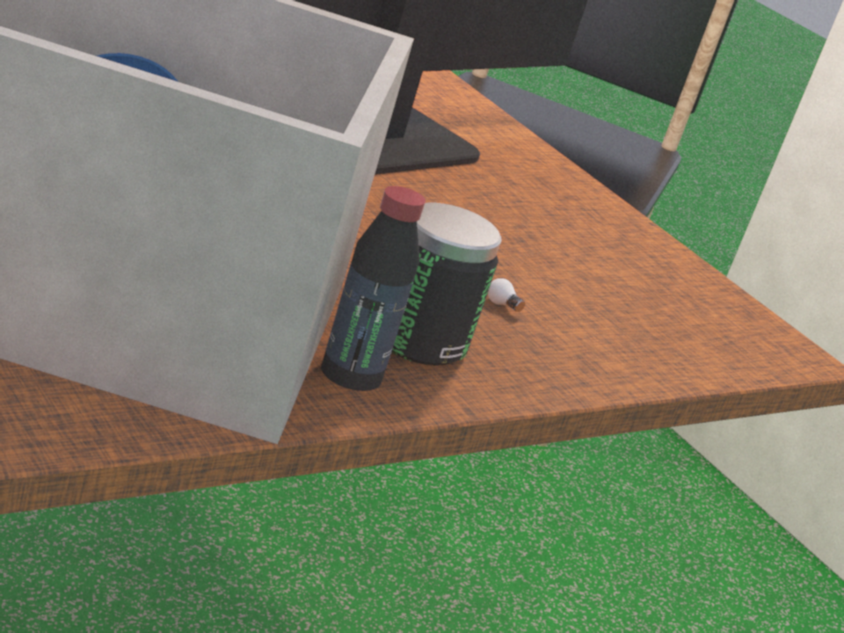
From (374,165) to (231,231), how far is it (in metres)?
0.224

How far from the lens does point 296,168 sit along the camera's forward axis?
888mm

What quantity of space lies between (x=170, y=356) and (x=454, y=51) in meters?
0.712

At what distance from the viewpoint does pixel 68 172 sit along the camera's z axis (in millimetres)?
907

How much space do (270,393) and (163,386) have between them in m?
0.073

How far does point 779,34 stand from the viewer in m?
6.008

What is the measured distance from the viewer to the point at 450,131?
62.68 inches

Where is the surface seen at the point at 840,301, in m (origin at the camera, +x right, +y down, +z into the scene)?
(0.687, -0.025, 2.376)

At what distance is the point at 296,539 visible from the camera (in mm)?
2085

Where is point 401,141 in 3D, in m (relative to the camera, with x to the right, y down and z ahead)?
(-0.022, -0.183, 1.520)

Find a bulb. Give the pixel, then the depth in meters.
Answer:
(505, 294), 1.247 meters

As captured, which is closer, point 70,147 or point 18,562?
point 70,147

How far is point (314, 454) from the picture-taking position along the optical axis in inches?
39.23

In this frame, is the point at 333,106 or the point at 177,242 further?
the point at 333,106

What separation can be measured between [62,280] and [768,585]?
5.450ft

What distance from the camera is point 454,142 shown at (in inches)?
61.57

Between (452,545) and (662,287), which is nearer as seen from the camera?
(662,287)

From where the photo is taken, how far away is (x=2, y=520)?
194.0cm
